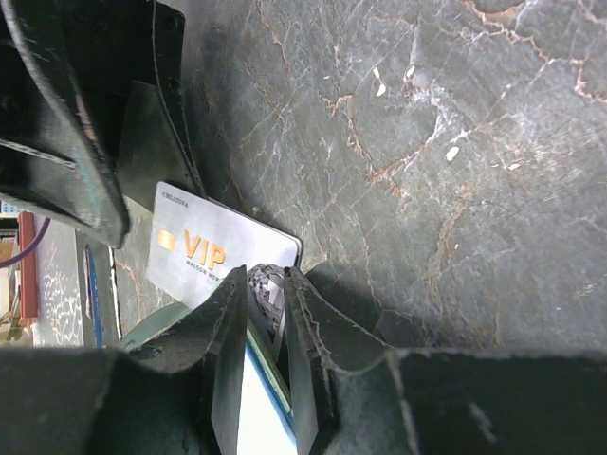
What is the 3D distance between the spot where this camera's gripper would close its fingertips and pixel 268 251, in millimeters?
14

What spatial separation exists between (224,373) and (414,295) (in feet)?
0.196

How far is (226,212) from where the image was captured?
0.171 m

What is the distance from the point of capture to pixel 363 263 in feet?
0.424

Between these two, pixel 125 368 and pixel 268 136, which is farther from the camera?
pixel 268 136

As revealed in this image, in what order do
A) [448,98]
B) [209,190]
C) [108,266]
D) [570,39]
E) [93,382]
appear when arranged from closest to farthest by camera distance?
[93,382] → [570,39] → [448,98] → [209,190] → [108,266]

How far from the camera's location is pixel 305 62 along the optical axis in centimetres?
15.0

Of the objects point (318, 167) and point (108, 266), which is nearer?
point (318, 167)

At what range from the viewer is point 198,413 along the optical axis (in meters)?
0.054

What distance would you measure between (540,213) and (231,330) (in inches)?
2.85

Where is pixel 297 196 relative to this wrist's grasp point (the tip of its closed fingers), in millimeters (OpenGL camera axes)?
(11, 29, -5)

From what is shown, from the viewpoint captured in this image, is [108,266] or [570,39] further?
[108,266]

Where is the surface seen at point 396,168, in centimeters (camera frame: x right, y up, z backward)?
(2.6, 1.7, -12.0)

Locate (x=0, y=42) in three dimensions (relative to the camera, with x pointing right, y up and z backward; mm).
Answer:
(-124, 76, -157)

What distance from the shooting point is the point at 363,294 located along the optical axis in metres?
0.129

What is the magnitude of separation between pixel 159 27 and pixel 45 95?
0.072 metres

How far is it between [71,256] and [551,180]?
19.30 inches

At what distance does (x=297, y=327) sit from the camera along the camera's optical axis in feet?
0.312

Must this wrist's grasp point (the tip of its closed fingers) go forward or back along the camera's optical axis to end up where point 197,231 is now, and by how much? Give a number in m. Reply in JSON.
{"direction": "forward", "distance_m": 0.030}

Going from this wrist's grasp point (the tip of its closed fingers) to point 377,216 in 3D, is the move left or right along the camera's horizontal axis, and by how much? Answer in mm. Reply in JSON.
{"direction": "right", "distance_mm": 36}

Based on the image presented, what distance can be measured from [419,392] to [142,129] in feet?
0.620

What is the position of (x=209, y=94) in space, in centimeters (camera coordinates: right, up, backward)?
(-4.9, 6.9, -20.8)

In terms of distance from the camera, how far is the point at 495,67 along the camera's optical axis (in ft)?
0.326

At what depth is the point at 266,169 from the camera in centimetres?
16.9

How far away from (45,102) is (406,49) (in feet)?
0.475

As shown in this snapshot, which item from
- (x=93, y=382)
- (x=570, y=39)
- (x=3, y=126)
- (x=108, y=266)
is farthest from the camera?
(x=108, y=266)

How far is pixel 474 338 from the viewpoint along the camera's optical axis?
0.103m
